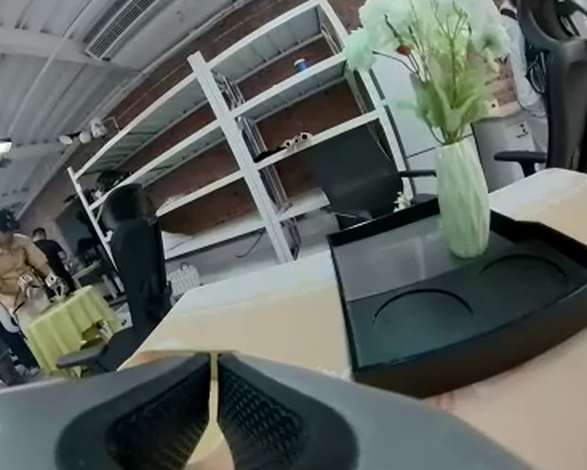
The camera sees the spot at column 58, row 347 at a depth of 0.96 m.
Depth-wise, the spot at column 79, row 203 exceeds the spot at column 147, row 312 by 1.56 m.
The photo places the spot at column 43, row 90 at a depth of 1.45 m.
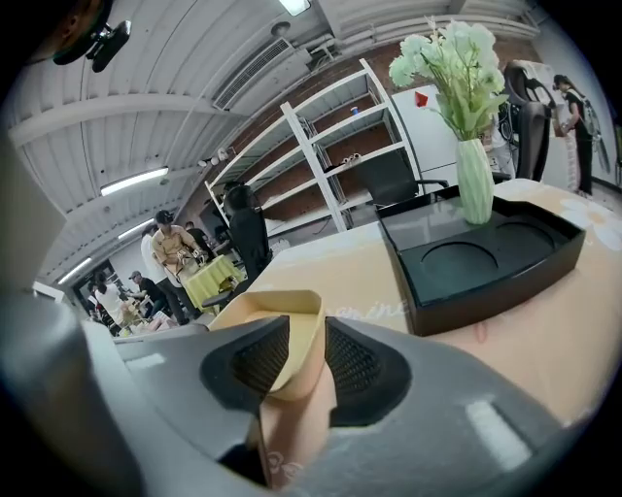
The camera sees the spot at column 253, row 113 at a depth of 1.86 m.
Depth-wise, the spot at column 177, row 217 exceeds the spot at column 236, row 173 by 2.23 m.
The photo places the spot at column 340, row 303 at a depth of 0.18 m.
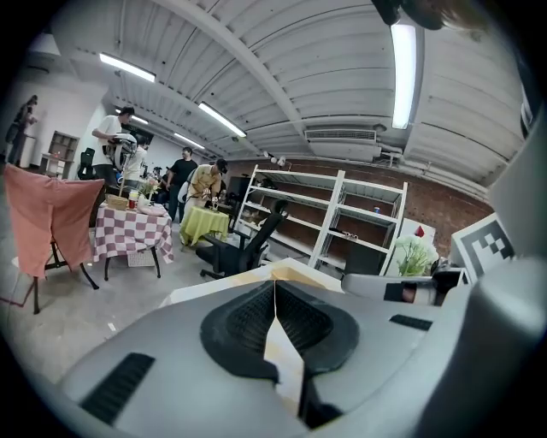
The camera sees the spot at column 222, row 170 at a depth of 1.77 m.
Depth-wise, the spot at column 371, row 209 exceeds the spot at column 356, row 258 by 0.71 m.
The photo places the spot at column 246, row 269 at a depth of 1.07 m.
